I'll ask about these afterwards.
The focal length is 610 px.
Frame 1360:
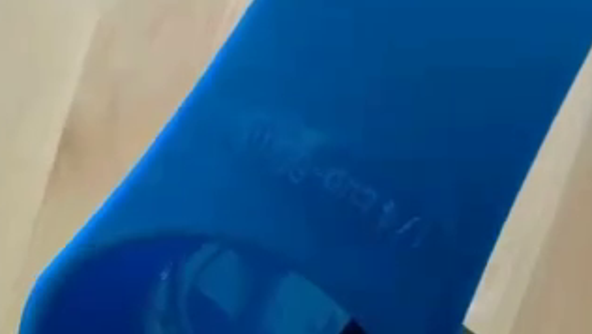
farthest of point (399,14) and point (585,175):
point (585,175)
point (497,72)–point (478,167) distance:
12 millimetres
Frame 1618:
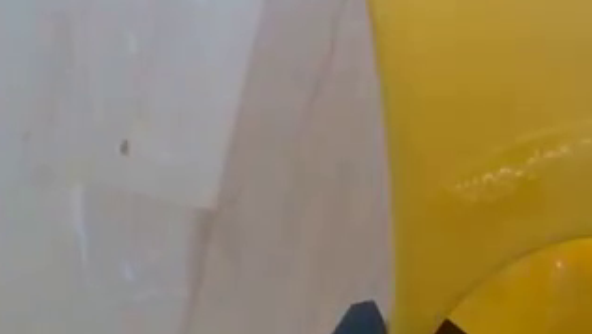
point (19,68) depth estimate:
229 millimetres
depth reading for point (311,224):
228 millimetres
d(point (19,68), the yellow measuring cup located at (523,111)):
195 millimetres
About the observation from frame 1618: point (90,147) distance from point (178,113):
35 millimetres
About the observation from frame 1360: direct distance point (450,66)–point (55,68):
210 millimetres
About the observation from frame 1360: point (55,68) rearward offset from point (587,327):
40 millimetres
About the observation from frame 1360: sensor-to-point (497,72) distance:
74 millimetres
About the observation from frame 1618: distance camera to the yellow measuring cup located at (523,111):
89 millimetres
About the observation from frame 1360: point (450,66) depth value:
74 millimetres
